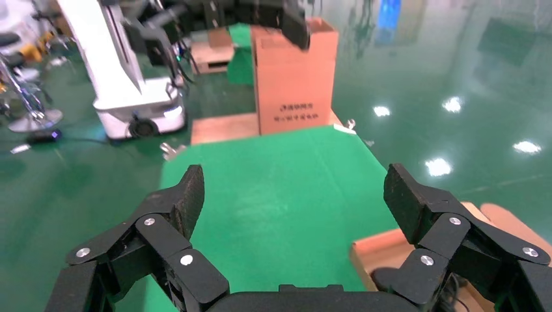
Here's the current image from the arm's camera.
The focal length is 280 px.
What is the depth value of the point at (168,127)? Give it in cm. Approximately 217.9cm.
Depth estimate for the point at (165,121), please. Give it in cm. It's roughly 214.5cm from the lens.
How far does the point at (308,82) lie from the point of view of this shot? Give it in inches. The point at (308,82) sits about 60.2in away.
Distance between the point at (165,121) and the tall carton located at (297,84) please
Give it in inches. Around 45.1in.
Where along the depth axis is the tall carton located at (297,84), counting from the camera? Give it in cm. Maybe 152.9cm.
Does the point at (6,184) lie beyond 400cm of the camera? no
